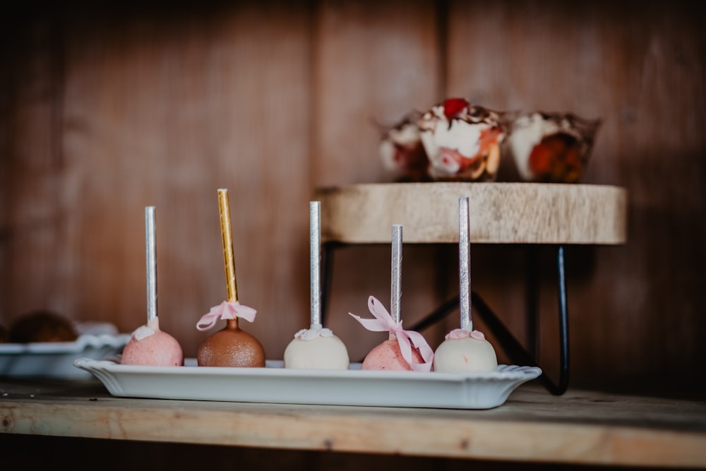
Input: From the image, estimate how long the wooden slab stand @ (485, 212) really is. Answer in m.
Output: 0.213 m
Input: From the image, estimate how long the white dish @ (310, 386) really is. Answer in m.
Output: 0.297 m
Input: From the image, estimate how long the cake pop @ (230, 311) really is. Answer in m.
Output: 0.119 m
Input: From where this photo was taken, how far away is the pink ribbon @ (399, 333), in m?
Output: 0.810 m
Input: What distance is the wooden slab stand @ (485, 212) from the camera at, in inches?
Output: 34.1 in
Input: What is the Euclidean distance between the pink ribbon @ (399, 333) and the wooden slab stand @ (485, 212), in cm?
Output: 11.6 cm
